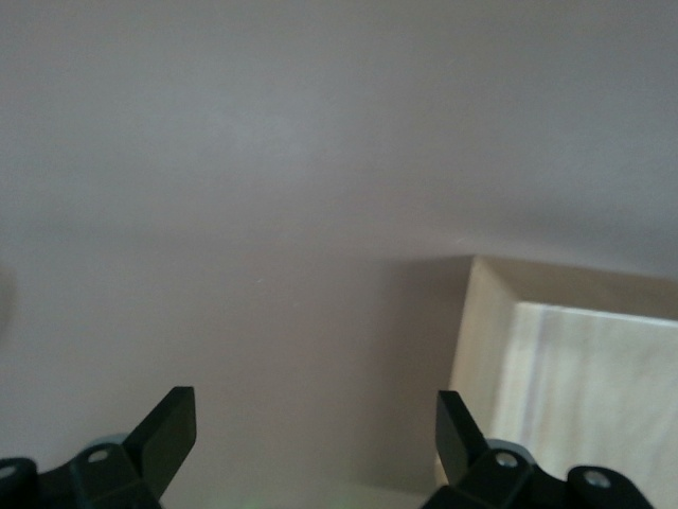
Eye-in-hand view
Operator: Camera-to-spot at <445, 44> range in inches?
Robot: Around 21.1 in
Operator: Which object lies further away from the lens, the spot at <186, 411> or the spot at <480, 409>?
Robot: The spot at <480, 409>
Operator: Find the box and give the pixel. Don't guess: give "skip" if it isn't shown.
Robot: <572, 371>
